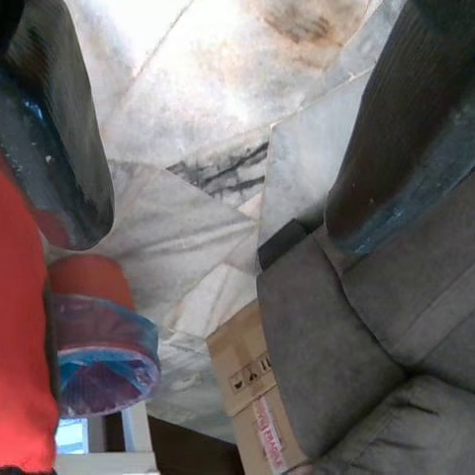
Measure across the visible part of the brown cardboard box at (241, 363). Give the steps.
Actual size ≈ 23.4 cm
Edges: (231, 318), (250, 401)
Size in the image = √((250 - 231)² + (401 - 318)²) = 85 px
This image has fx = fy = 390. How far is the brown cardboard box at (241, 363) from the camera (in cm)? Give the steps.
Depth = focal length · actual size / size in the image = 390 · 23.4 / 85 = 107.4 cm
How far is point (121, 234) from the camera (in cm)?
85.4
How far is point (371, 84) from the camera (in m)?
0.078
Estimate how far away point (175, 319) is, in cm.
111.4
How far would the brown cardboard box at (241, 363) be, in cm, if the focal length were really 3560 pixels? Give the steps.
Depth = focal length · actual size / size in the image = 3560 · 23.4 / 85 = 980.0 cm
